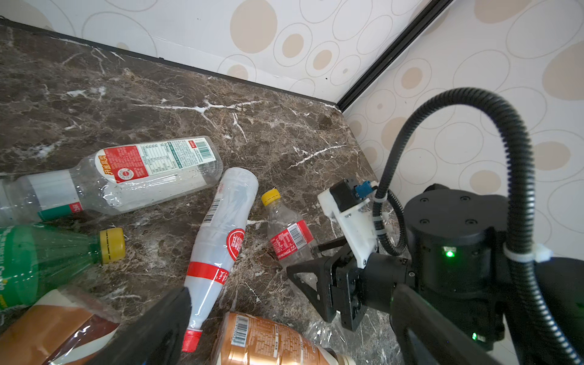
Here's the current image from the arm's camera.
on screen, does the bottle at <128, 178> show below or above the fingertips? above
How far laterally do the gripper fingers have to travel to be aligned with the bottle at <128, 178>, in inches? 6.4 in left
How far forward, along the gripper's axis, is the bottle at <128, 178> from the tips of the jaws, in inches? 4.9 in
